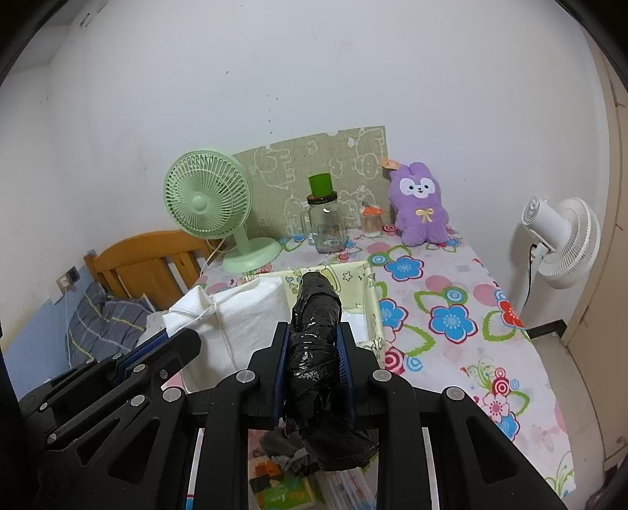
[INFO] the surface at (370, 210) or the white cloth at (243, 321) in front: The white cloth at (243, 321)
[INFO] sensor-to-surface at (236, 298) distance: 14.3 cm
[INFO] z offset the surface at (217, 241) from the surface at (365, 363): 65.8 cm
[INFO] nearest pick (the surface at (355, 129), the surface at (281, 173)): The surface at (355, 129)
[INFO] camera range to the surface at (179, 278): 89.1 cm
